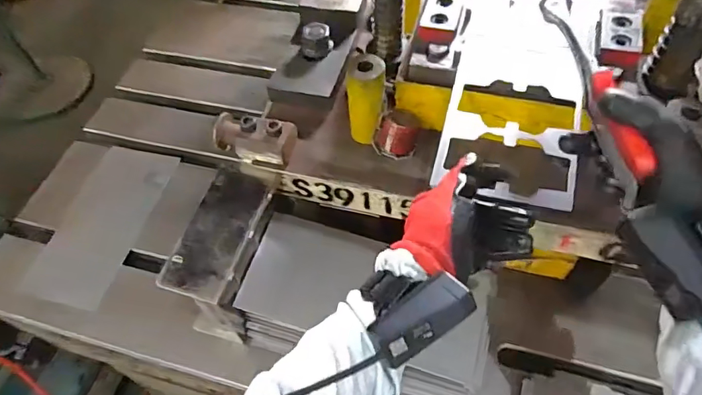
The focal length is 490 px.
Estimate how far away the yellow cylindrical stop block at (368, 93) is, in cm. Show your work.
Edge pixels: (365, 53), (365, 145)
True size ≈ 9.9 cm
Size in the image = 145 - 53 = 92 px
Depth = focal length · true size / size in the image = 490 · 9.9 / 92 = 52.7 cm
